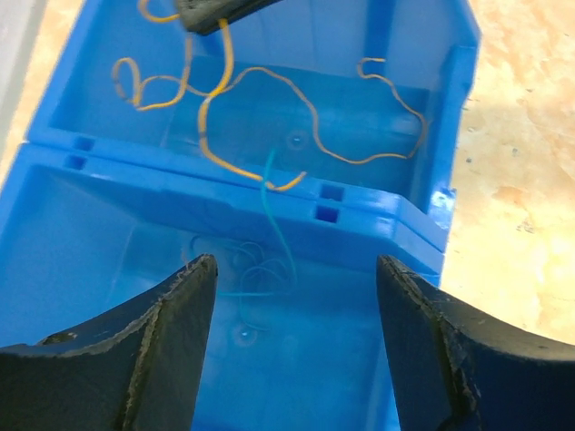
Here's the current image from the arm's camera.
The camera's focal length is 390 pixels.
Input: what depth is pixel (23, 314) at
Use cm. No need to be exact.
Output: ~22 cm
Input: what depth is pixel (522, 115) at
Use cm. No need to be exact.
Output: ~29 cm
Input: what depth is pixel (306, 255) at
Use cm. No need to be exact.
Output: ~27 cm
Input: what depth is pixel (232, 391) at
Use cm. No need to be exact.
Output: ~27 cm
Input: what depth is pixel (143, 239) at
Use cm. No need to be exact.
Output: ~31 cm
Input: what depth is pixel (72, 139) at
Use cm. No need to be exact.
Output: ~21 cm
